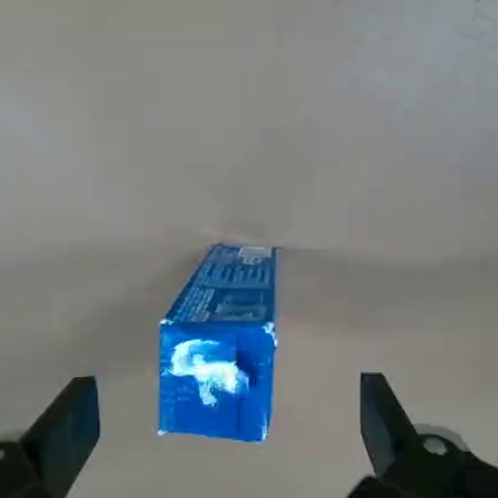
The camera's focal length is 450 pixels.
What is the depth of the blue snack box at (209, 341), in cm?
21.7
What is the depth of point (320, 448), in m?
0.410
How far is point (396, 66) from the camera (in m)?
0.358
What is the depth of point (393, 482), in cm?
8.3
